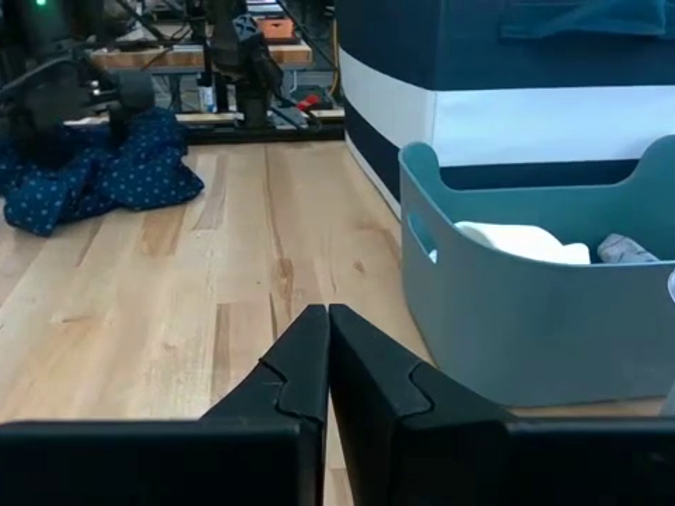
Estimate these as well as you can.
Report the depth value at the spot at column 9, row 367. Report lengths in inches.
11.6 in

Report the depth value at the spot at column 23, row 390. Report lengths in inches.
11.0 in

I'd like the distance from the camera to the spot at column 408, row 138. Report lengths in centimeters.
40.9 cm

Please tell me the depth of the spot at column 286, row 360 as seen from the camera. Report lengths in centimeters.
7.5 cm

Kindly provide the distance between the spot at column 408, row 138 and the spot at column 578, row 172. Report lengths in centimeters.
15.3 cm

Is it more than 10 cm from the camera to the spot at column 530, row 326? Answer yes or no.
Yes

